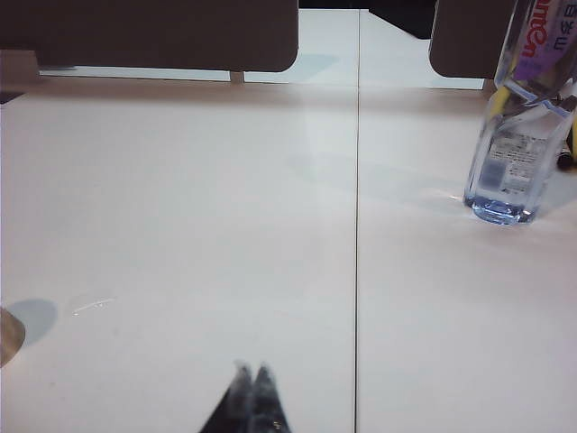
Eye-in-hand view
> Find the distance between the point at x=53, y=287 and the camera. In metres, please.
about 0.299 metres
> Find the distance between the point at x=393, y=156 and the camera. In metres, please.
about 0.465 metres
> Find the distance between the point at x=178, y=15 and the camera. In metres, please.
about 0.616 metres
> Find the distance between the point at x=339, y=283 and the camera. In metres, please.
about 0.299 metres
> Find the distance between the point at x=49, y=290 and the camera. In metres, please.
about 0.296 metres
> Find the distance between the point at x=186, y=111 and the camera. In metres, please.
about 0.579 metres
